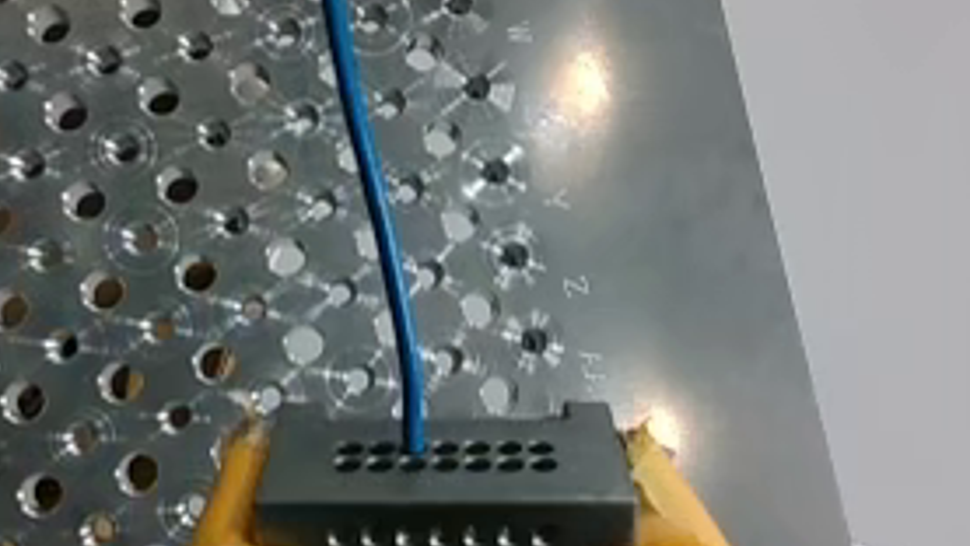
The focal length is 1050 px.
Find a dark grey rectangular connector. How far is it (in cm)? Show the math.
Pixel: (509, 505)
Opposite edges: (260, 493), (631, 489)
Span in pixels = sqrt((631 - 260)**2 + (493 - 489)**2) = 371 px
Physical span ~ 4.2 cm
Depth = focal length * physical span / span in pixels = 1050 * 4.2 / 371 = 11.9 cm
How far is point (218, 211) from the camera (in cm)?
23.3
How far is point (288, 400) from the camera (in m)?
0.23
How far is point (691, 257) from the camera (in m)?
0.24
